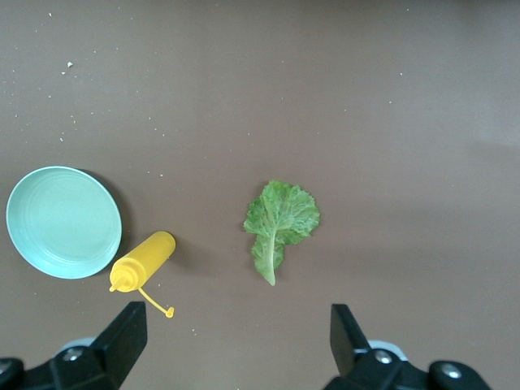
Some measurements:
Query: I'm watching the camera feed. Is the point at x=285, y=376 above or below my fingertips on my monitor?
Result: below
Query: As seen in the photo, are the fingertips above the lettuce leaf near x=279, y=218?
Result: no
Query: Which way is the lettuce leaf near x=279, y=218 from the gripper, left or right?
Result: right
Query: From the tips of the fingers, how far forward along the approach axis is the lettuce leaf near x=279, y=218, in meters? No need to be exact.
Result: about 0.36m
